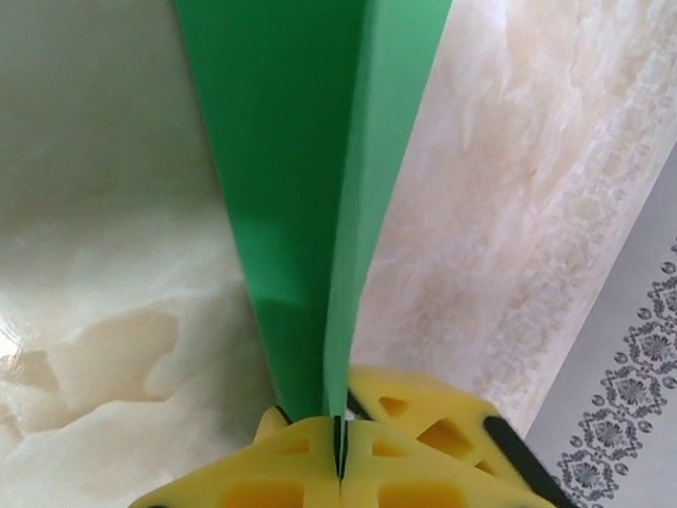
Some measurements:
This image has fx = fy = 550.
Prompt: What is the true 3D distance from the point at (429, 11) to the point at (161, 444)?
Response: 0.133 meters

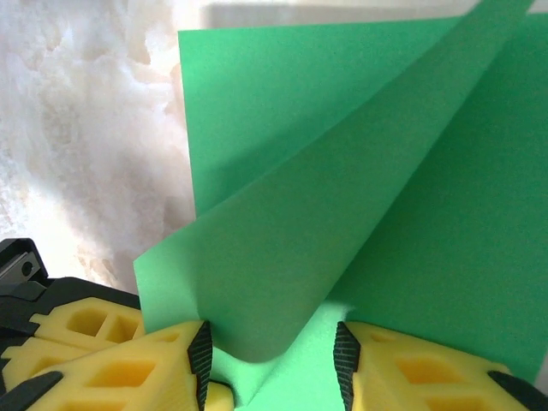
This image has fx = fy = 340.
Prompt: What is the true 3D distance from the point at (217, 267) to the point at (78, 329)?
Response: 0.060 meters

